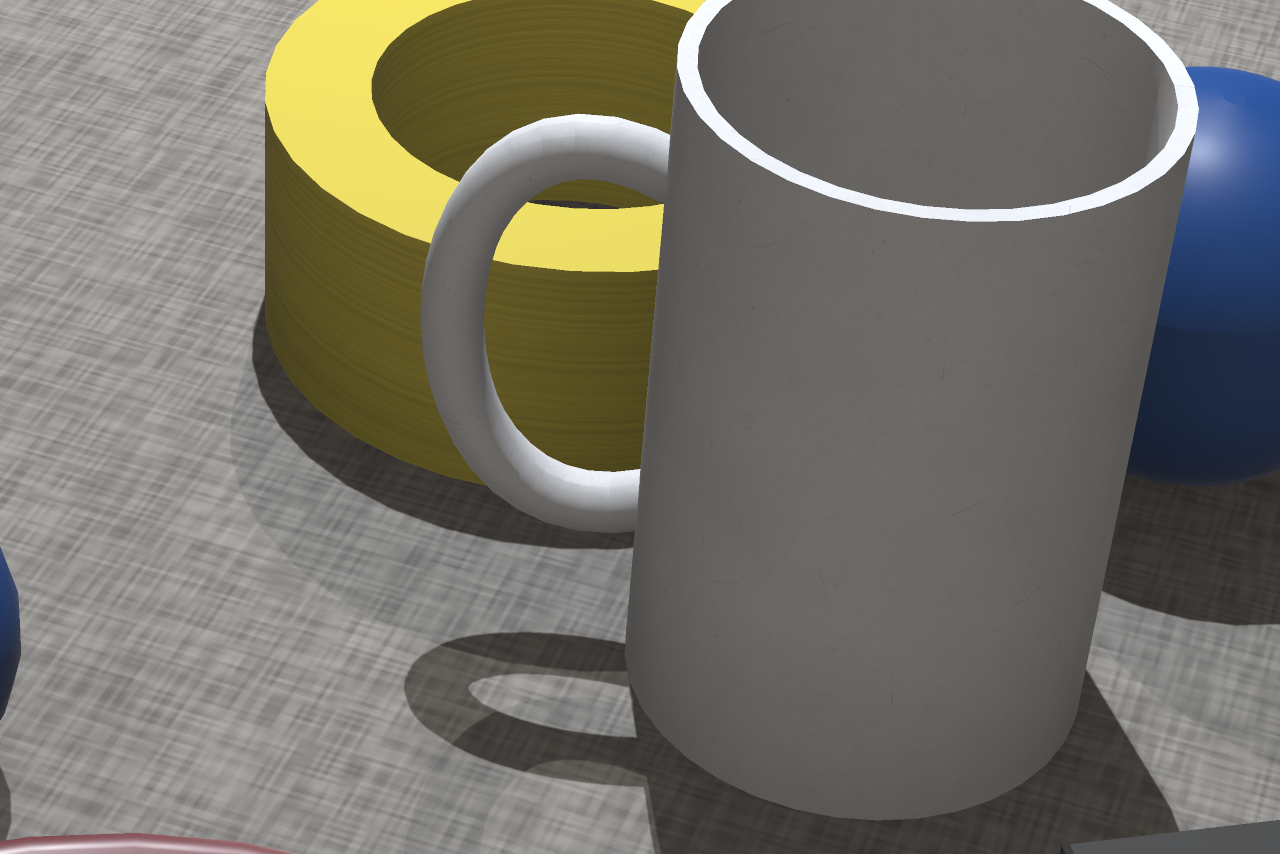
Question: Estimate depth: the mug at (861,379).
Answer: About 45.9cm

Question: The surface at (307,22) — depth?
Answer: About 59.9cm

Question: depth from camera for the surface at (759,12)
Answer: About 49.3cm

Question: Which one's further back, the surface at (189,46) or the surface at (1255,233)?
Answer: The surface at (189,46)

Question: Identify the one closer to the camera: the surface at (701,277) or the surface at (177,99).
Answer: The surface at (701,277)

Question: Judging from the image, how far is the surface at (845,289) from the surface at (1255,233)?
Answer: About 11.2cm

